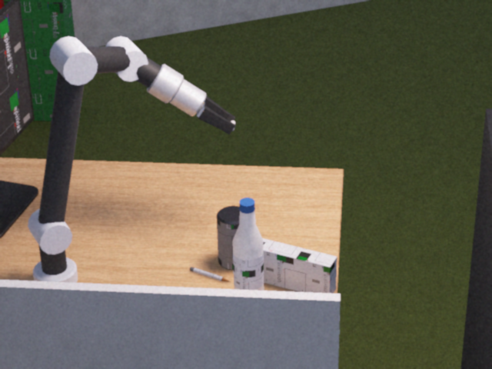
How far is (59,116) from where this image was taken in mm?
2388

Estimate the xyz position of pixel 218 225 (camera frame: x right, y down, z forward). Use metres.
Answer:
(-0.056, 0.084, 2.569)

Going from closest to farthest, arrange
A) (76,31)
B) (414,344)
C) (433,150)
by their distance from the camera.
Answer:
(414,344)
(433,150)
(76,31)

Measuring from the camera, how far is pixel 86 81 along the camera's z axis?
7.724ft

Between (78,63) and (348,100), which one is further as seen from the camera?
(348,100)

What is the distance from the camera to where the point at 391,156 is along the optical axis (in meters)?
4.673

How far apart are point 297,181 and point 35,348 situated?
2.795 feet

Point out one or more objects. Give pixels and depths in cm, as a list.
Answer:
- bottle [247,250]: 243.6 cm

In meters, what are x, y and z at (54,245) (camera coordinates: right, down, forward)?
(-0.380, 0.121, 2.501)

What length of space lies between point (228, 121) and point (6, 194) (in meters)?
0.598

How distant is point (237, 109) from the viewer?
4.993 m

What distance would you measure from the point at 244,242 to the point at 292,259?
130mm

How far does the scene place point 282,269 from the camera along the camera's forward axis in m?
2.536

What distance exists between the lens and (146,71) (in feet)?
8.354

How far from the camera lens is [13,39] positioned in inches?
110.50

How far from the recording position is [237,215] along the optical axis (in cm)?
256.7

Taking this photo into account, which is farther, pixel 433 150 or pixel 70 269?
pixel 433 150

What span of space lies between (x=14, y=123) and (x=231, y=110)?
7.112 ft
